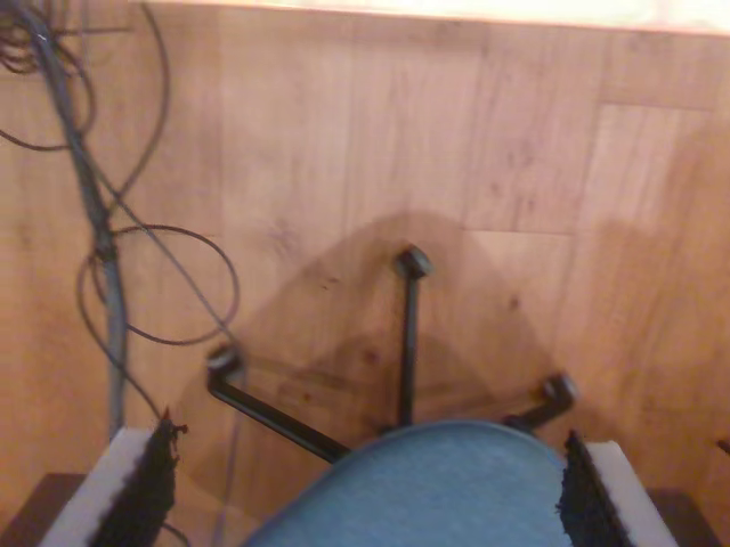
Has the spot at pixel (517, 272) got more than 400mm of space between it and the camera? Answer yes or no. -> Yes.
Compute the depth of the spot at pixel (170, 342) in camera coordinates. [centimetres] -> 92.5cm.
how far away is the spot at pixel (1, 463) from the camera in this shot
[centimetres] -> 98.6cm.
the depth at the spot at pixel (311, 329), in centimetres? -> 91.9cm.
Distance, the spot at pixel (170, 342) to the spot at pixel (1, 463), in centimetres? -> 31.7cm.
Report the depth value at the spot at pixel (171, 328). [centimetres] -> 91.7cm.
